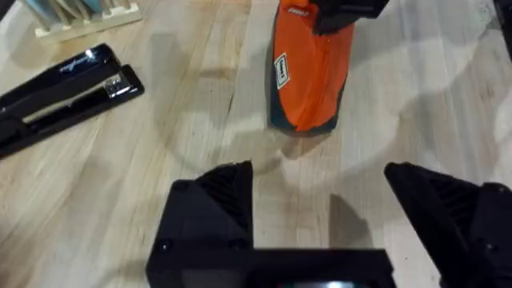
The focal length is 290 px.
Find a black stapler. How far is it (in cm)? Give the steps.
Location: (88, 84)
Edges: (47, 69), (72, 124)
Apparent size = √((72 - 47)² + (124 - 69)²) = 60 px
Actual size ≈ 6.3 cm
Depth = focal length · actual size / apparent size = 290 · 6.3 / 60 = 30.4 cm
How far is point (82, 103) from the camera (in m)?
0.321
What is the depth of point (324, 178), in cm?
32.0
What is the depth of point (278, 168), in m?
0.321
